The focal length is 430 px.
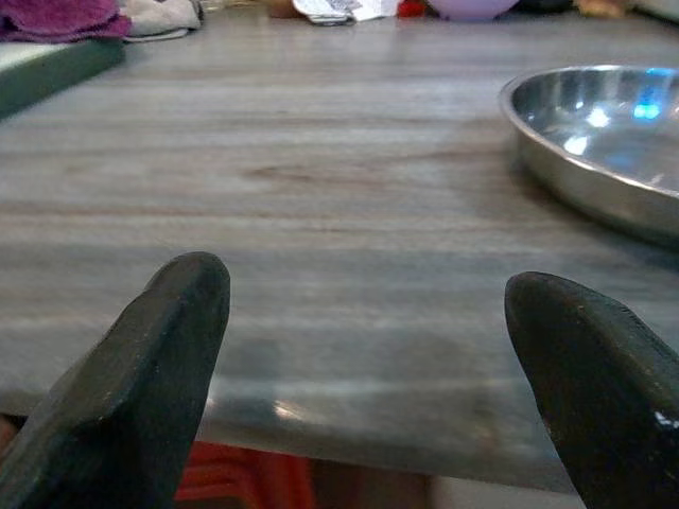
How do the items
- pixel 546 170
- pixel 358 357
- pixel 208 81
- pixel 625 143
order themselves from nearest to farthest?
pixel 358 357, pixel 546 170, pixel 625 143, pixel 208 81

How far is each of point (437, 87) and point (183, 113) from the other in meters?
0.174

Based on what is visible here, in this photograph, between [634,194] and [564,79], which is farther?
[564,79]

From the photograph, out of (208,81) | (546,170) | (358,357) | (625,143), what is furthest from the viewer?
(208,81)

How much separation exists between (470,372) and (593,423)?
1.94 inches

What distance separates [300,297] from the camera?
13.9cm

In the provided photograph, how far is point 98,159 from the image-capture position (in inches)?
8.60

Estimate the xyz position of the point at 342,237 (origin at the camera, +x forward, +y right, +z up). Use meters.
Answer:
(0.164, 0.000, 0.006)

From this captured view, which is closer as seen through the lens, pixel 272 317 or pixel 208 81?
pixel 272 317

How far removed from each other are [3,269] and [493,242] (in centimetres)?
17.7

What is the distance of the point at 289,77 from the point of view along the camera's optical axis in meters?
0.323

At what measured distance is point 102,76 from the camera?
0.334 m

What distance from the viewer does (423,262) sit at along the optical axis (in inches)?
5.97

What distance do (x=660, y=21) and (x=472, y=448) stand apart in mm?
591

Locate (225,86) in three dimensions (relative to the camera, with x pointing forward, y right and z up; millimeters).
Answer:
(311, -85, 120)

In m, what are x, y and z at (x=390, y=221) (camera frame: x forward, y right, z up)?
(0.172, 0.019, 0.012)

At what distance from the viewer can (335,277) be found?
0.146 meters

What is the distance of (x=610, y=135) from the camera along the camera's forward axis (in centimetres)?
20.9

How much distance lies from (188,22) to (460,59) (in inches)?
11.27

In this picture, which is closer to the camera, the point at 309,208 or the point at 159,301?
the point at 159,301

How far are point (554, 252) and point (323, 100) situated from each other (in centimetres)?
18.6

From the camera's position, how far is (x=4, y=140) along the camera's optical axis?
23.7 centimetres

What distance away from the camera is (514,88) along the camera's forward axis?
0.204 meters
